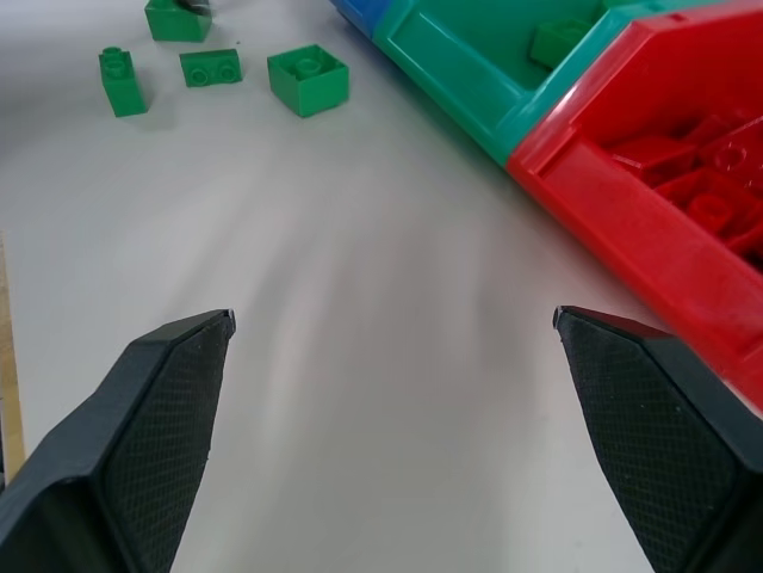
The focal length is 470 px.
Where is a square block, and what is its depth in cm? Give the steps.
Pixel: (171, 23)
Opposite edges: (148, 20), (211, 20)
Apparent size = 211 - 148 = 63 px
Actual size: about 3.8 cm
Depth = focal length * actual size / apparent size = 470 * 3.8 / 63 = 28.3 cm
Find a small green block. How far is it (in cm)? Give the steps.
Pixel: (308, 78)
Opposite edges: (273, 91), (349, 69)
Apparent size = sqrt((349 - 273)^2 + (91 - 69)^2) = 79 px
Actual size: about 4.4 cm
Depth = focal length * actual size / apparent size = 470 * 4.4 / 79 = 26.2 cm
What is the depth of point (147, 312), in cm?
17.1
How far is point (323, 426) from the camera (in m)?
0.15
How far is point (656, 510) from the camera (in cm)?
7.0
